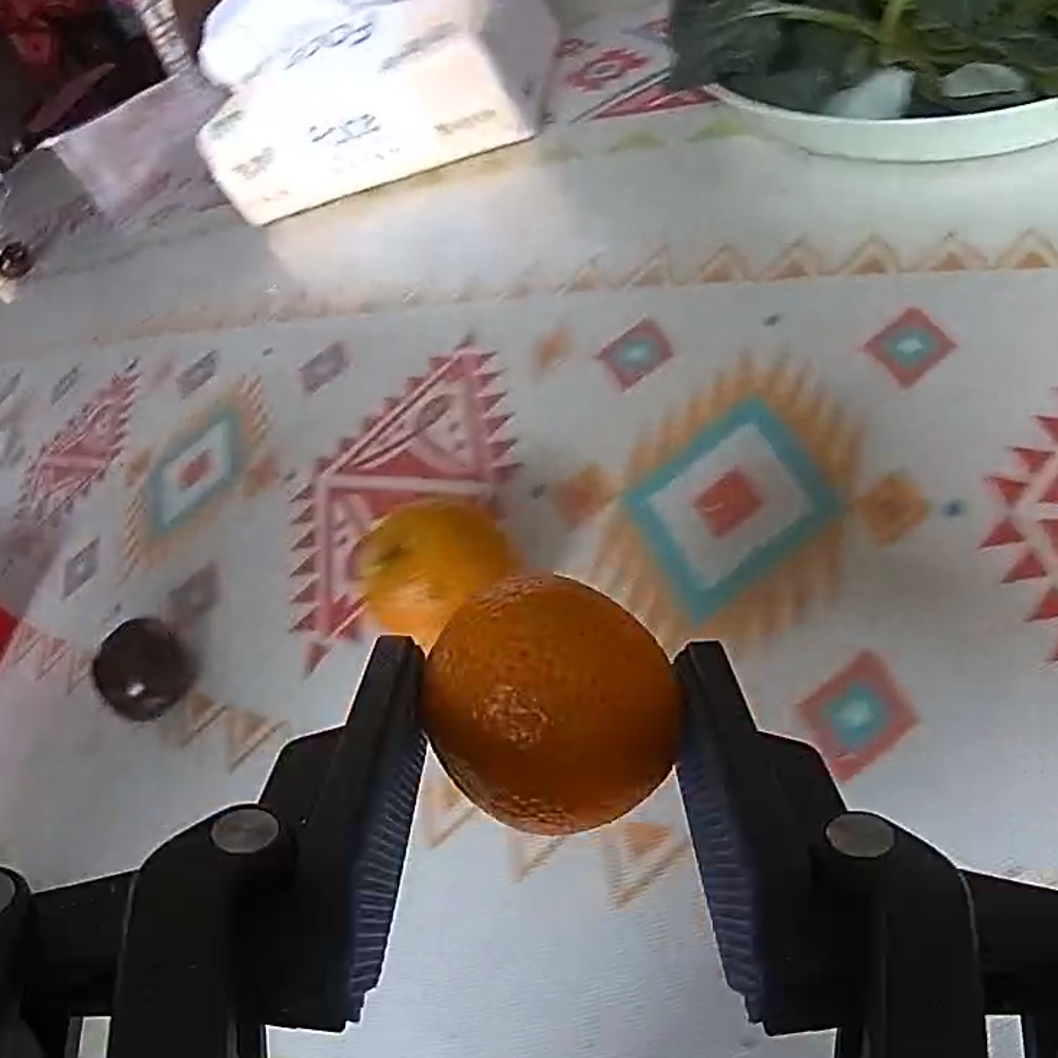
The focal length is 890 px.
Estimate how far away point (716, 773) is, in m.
0.09
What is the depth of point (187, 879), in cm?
7.0
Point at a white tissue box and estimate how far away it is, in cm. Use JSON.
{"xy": [421, 84], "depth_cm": 30.8}
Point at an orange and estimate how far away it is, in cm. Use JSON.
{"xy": [549, 710], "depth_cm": 10.1}
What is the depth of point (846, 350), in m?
0.20
